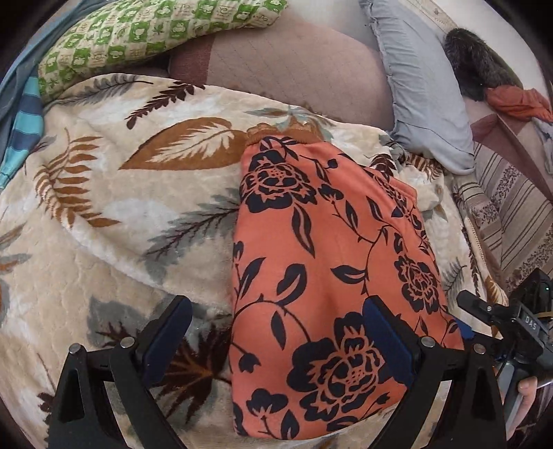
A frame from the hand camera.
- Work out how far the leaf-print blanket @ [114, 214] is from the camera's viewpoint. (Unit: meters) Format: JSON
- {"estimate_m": 0.159}
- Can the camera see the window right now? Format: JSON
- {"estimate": false}
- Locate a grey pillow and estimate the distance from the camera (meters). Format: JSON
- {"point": [421, 86], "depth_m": 0.290}
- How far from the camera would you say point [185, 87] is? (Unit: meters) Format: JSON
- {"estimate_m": 0.269}
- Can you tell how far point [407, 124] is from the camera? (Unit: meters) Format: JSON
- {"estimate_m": 0.353}
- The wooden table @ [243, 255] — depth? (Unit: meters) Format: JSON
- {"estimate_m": null}
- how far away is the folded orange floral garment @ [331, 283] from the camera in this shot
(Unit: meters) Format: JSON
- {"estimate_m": 0.132}
